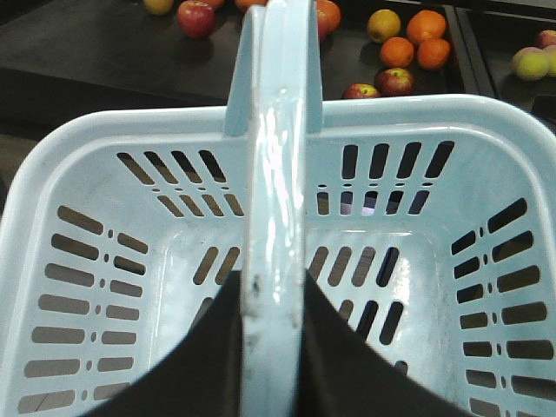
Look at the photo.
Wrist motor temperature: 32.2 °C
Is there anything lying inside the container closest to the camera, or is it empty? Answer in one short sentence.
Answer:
Nothing can be seen lying in the part of it that's in view.
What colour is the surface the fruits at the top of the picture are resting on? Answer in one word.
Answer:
Black
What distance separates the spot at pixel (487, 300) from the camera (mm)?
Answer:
Its depth is about 248 mm.
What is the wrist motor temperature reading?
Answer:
32.2 °C
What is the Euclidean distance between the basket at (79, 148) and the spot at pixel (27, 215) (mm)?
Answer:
Estimated: 44 mm.
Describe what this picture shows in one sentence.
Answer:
A pale blue plastic basket with slotted sides and a handle fills most of the view, with various fruits on dark surfaces behind it.
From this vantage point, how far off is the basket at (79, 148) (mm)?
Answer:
Roughly 236 mm from the viewpoint.
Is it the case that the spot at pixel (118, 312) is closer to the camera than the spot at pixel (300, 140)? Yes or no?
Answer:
no
